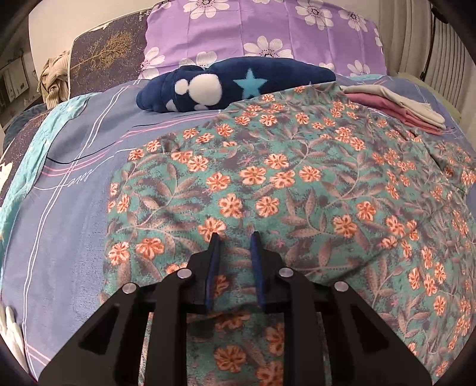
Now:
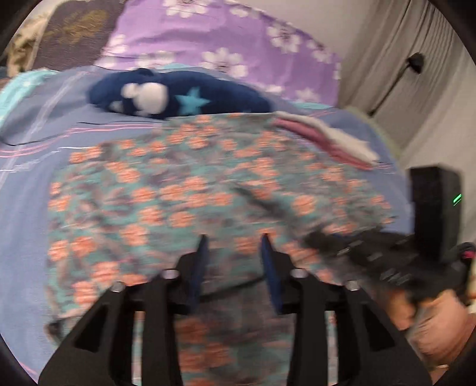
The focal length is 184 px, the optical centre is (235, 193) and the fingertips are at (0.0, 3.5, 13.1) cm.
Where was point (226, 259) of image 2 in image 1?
[324, 245]
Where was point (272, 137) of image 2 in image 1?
[343, 106]
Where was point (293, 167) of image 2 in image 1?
[374, 135]
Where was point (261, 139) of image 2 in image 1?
[333, 109]
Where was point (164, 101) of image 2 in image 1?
[219, 90]
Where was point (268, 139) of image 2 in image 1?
[340, 108]
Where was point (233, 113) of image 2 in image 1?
[297, 87]
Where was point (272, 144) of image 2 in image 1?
[346, 113]
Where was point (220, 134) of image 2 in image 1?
[289, 109]
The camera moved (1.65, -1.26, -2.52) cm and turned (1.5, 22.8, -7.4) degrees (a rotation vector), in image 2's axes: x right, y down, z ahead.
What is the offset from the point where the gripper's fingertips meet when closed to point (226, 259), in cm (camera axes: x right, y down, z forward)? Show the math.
Same point in image 1: (324, 245)
Lens distortion: too large to triangulate
Depth by eye ≈ 14.0 cm
Right of the camera ≈ -0.7 cm
Down from the camera ≈ 5.3 cm
From the fingertips = (right, down, depth) − fingertips = (-0.7, 5.3, 14.0) − (0.0, 3.5, 13.1) = (-0.7, 1.8, 0.9) cm
Would the fingertips close on that exact spot? no
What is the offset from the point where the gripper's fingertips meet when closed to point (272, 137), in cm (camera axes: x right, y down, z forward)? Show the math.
Same point in image 1: (343, 106)
Lens distortion: too large to triangulate
Depth by eye ≈ 28.4 cm
Right of the camera ≈ 6.0 cm
Down from the camera ≈ -9.2 cm
From the fingertips = (right, down, depth) − fingertips = (6.0, -9.2, 28.4) − (0.0, 3.5, 13.1) = (6.0, -12.7, 15.3) cm
Would the fingertips close on that exact spot? no
